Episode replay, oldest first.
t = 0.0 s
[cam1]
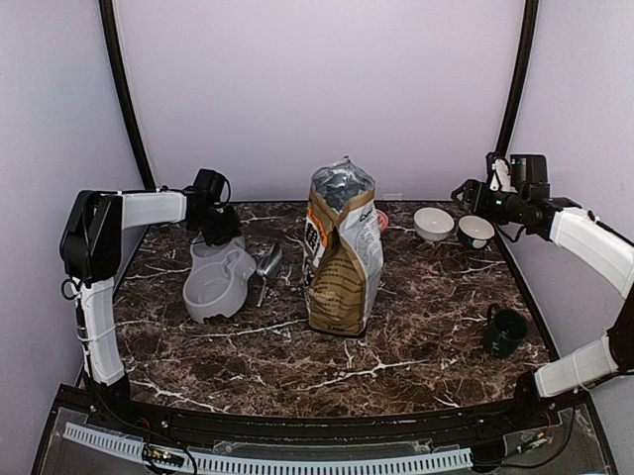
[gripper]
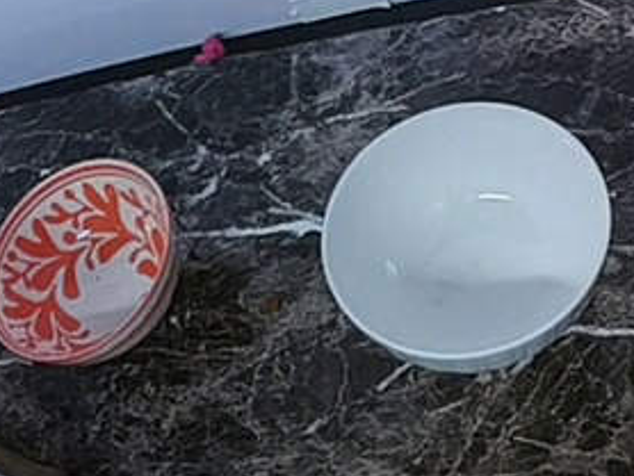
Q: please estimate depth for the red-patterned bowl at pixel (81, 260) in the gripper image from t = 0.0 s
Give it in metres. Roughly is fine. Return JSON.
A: {"estimate_m": 0.43}
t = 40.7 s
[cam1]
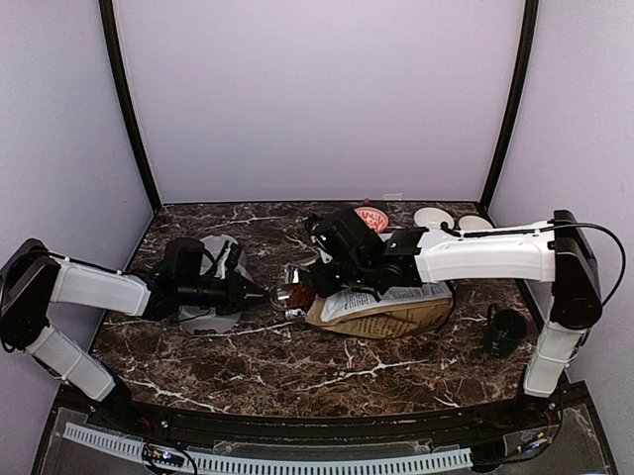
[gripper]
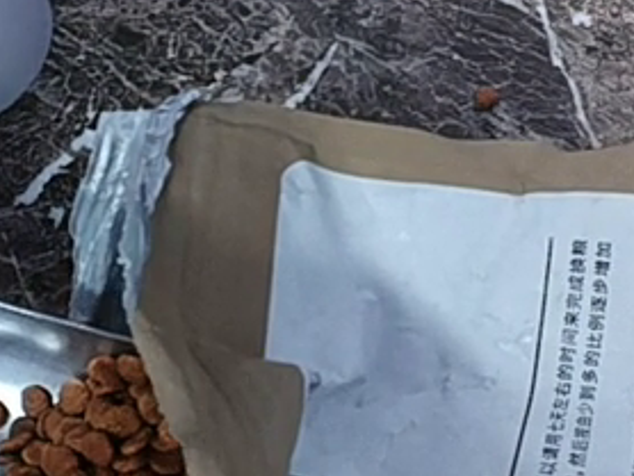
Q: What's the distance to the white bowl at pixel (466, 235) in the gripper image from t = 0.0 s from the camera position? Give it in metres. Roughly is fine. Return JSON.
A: {"estimate_m": 0.35}
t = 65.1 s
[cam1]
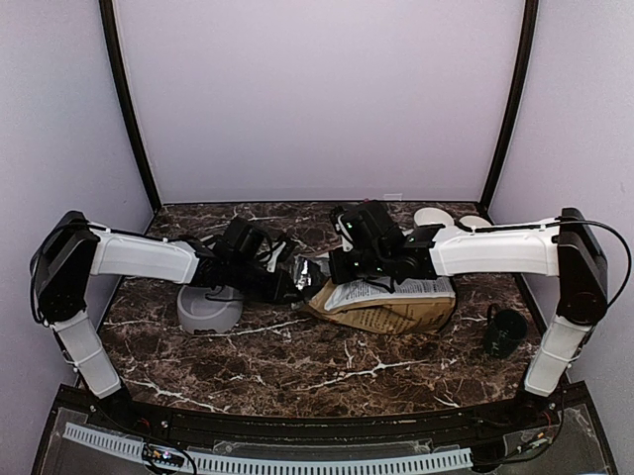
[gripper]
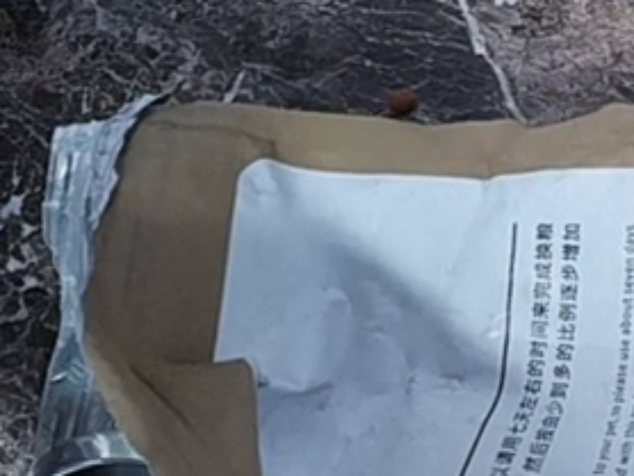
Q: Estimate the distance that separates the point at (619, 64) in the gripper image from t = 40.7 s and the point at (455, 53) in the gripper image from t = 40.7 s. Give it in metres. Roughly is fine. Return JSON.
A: {"estimate_m": 0.07}
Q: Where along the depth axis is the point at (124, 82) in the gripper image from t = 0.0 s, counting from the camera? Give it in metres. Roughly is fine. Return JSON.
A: {"estimate_m": 0.52}
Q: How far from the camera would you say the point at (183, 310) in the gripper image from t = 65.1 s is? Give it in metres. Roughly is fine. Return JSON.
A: {"estimate_m": 0.14}
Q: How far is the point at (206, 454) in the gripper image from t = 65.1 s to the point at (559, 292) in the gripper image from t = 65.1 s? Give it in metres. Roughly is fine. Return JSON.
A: {"estimate_m": 0.07}
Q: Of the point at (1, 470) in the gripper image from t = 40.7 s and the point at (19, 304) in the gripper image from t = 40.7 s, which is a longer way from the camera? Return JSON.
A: {"estimate": "point at (19, 304) in the gripper image from t = 40.7 s"}
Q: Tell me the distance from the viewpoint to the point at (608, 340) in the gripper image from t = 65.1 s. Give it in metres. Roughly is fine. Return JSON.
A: {"estimate_m": 0.13}
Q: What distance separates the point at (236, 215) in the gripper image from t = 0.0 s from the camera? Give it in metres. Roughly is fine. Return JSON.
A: {"estimate_m": 0.43}
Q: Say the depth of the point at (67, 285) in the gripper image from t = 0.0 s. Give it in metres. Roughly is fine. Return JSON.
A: {"estimate_m": 0.42}
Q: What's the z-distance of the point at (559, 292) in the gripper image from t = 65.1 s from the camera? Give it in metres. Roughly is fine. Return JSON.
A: {"estimate_m": 0.13}
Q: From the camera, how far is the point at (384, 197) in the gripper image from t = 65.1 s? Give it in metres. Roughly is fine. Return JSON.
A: {"estimate_m": 0.15}
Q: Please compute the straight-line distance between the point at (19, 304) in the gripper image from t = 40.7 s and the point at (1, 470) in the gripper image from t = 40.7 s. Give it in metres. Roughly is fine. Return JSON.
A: {"estimate_m": 0.09}
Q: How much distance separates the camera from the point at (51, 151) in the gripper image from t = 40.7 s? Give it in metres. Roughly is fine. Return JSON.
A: {"estimate_m": 0.27}
